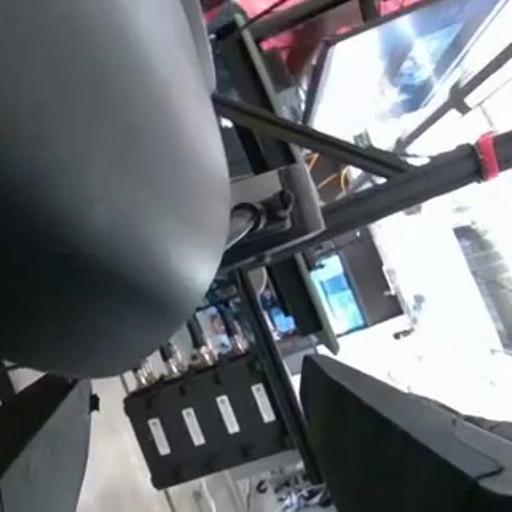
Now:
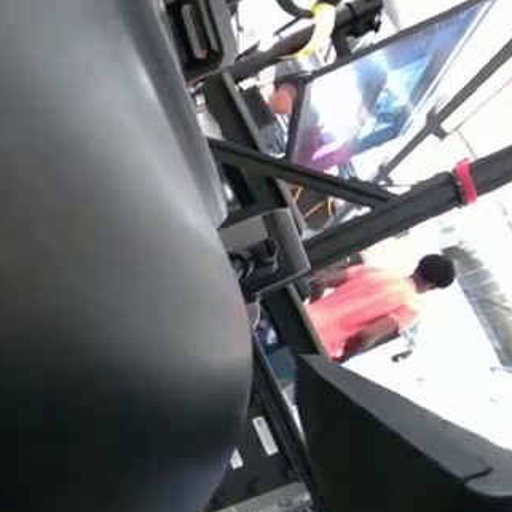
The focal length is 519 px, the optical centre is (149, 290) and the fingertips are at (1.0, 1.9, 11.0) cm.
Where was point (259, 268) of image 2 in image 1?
[271, 224]
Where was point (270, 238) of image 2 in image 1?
[285, 190]
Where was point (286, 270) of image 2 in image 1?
[299, 229]
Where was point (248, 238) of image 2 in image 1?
[261, 192]
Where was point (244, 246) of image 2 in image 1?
[257, 199]
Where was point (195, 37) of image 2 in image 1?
out of view
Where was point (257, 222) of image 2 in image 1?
[271, 176]
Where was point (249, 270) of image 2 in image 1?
[260, 224]
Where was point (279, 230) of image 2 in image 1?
[295, 184]
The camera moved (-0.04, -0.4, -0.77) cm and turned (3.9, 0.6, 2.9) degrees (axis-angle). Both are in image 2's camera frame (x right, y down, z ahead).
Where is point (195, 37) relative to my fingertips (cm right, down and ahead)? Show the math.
Same point in image 1: out of view, so can't triangulate
Depth ≈ 20.1 cm
Right of the camera = (x - centre x) * depth / focal length = (195 - 149) * 20.1 / 519 = 1.8 cm
Down from the camera = (y - centre y) * depth / focal length = (37 - 290) * 20.1 / 519 = -9.8 cm
From the fingertips = (right, down, depth) - fingertips = (1.8, -9.8, 20.1) - (1.0, 1.9, 11.0) = (0.8, -11.7, 9.1) cm
Would closing now pinch that exact spot? no
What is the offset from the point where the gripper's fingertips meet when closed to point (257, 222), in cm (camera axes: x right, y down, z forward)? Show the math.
Same point in image 1: (271, 176)
Lens distortion: small
Without the rotation = (271, 176) rotated by (-3.9, -0.6, -2.9) degrees = (259, 207)
Disparity in y = 207 - 222 = -15 px
Pixels from centre = 207 - 290 = -83 px
Depth = (focal length * move down - pixels from centre * move ahead) / disparity = (519 * (-0.4) - (-83) * (-0.77)) / (-15) = (-207.6 - 63.91) / (-15) = -271.51 / (-15) = 18.1 cm
Right of the camera = (x - centre x) * depth / focal length = (257 - 149) * 18.1 / 519 = 3.8 cm
Down from the camera = (y - centre y) * depth / focal length = (222 - 290) * 18.1 / 519 = -2.4 cm
From the fingertips = (right, down, depth) - fingertips = (3.8, -2.4, 18.1) - (1.0, 1.9, 11.0) = (2.8, -4.3, 7.1) cm
Would closing now pinch that exact spot? no
